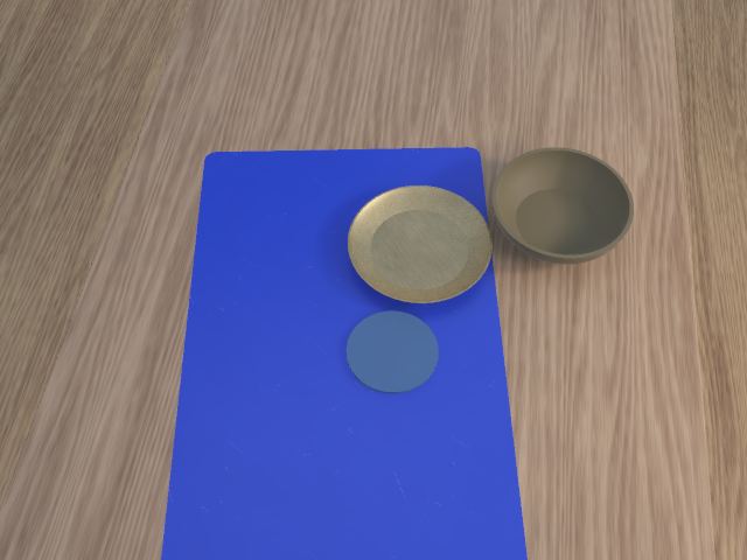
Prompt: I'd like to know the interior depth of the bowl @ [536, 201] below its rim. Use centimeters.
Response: 4.0

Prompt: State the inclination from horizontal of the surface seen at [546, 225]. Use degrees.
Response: 0

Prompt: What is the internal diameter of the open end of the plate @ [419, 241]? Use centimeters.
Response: 16.6

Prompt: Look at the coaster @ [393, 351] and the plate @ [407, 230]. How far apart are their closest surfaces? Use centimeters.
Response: 1.5

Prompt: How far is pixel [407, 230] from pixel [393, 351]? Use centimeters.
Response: 16.6

